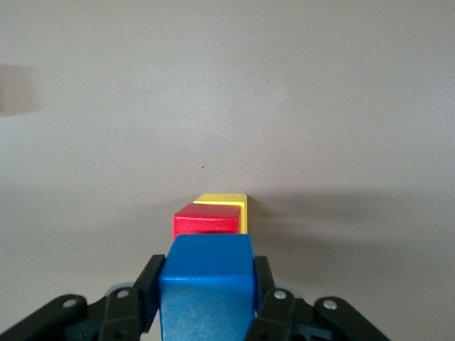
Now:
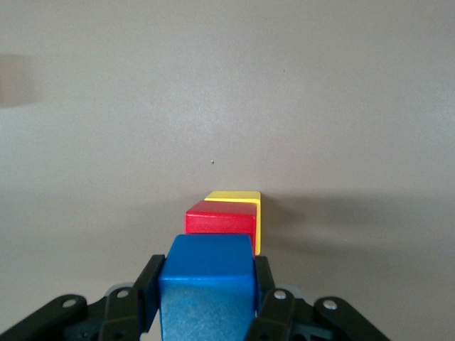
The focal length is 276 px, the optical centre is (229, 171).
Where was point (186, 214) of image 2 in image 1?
[175, 216]
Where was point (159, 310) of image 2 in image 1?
on the gripper
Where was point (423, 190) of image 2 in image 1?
[398, 192]
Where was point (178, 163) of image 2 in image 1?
[170, 167]
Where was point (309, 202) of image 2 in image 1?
[293, 203]
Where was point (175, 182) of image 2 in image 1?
[167, 186]
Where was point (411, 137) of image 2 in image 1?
[387, 143]
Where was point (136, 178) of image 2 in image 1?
[131, 182]
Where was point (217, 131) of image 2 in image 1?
[207, 138]
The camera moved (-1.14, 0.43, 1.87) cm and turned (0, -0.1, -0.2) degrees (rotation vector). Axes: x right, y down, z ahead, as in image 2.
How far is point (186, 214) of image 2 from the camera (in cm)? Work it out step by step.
Same point in image 1: (175, 216)
Lens distortion: small
With the camera's turn undone = (175, 216) rotated by (0, 0.1, 0.2) degrees = (175, 216)
Parallax in x = 175 - 186 = -11 px
Pixels from centre = 175 - 229 = -54 px
Depth = (focal length * move right - pixels from centre * move ahead) / parallax = (276 * (-1.14) - (-54) * 1.87) / (-11) = (-314.64 - (-100.98)) / (-11) = -213.66 / (-11) = 19.4 cm
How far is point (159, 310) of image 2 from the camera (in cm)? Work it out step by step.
Same point in image 1: it moves with the camera, so can't triangulate
Depth by eye ≈ 13.1 cm
